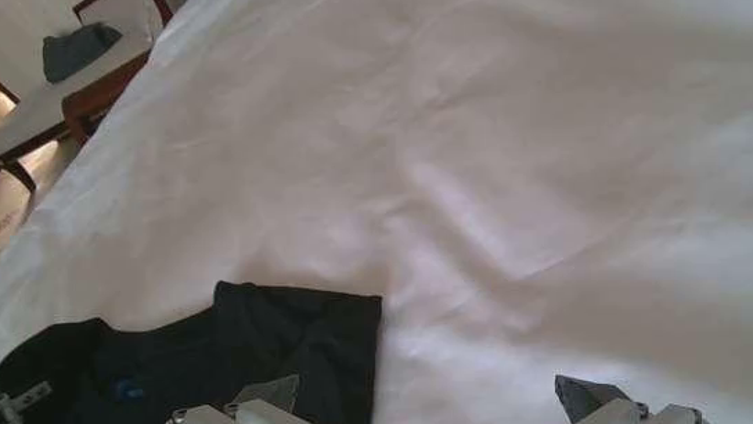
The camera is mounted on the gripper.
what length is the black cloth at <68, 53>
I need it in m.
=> Approximately 0.426 m
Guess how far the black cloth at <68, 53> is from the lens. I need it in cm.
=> Approximately 306.5 cm
